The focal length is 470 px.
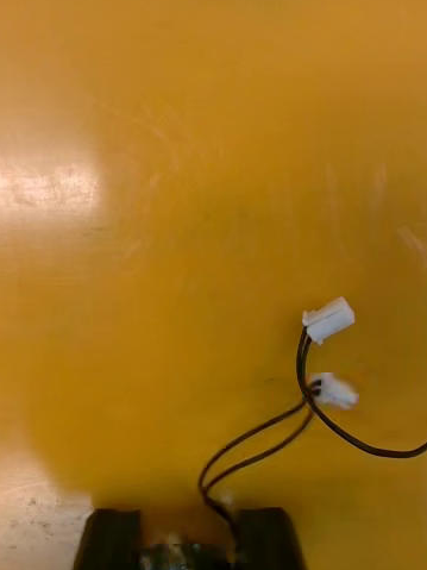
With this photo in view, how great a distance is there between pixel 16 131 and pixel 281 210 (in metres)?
0.050

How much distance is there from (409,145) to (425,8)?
0.073ft

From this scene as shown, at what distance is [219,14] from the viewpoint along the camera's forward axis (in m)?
0.081

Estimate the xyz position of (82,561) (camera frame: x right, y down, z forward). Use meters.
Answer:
(-0.024, 0.050, 0.081)

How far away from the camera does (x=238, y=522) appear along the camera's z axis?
93 millimetres

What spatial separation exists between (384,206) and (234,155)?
29 millimetres

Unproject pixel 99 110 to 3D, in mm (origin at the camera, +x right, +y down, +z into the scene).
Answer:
(-20, -31, 83)

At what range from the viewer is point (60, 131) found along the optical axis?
3.27 inches

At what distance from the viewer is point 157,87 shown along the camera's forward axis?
8.2 centimetres

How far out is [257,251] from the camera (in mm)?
88

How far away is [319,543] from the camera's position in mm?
101

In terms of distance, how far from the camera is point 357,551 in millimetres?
101

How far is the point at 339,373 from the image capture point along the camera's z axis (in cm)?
9.3

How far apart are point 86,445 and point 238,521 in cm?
3.5

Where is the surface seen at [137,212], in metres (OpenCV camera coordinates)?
(-0.014, -0.013, 0.086)

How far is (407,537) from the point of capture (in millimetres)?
101

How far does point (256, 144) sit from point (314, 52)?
0.018 m

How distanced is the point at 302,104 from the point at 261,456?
0.226 feet
